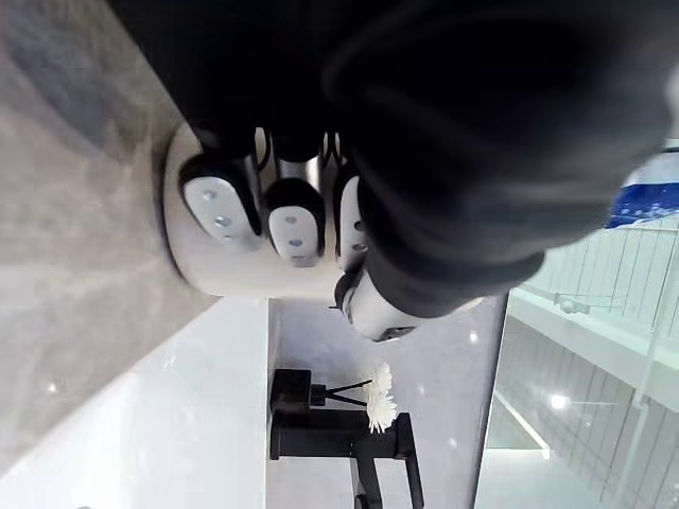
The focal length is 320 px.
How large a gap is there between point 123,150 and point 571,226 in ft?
0.498

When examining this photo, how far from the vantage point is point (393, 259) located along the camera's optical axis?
0.077 metres

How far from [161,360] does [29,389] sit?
16.7 centimetres

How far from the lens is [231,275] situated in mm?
162

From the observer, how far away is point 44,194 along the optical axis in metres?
0.099

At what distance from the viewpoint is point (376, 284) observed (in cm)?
9.8

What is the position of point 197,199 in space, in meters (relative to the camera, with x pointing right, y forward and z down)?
(-0.045, 0.096, -0.020)

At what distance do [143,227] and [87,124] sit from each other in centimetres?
4.6

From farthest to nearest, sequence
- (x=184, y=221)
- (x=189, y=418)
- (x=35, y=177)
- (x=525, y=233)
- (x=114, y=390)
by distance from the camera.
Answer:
1. (x=189, y=418)
2. (x=114, y=390)
3. (x=184, y=221)
4. (x=35, y=177)
5. (x=525, y=233)

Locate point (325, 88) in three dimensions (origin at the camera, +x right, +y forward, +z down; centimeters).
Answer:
(-0.4, 6.0, -3.3)

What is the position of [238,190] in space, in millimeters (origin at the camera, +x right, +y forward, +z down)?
(-32, 95, -22)

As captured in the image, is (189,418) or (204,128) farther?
(189,418)

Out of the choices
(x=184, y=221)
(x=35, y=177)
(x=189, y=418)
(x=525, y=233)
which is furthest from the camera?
(x=189, y=418)

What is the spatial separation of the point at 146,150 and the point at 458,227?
0.455 ft

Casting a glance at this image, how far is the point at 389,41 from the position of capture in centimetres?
4.8

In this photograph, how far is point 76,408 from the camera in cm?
12.5

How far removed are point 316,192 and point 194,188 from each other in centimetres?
3.6

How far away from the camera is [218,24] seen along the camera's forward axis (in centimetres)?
5.6

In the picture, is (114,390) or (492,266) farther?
(114,390)

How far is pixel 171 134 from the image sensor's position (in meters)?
0.149

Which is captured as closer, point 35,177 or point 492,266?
point 492,266

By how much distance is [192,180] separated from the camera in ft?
0.292

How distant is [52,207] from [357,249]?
9.8cm
